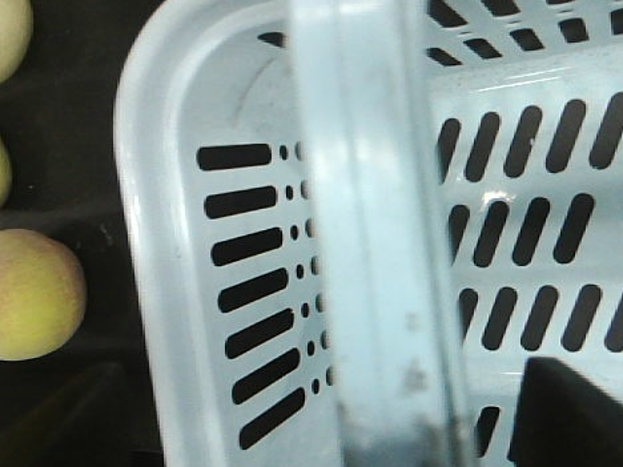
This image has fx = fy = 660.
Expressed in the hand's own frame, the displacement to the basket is 0.113 m to the right, 0.034 m up and 0.178 m forward.
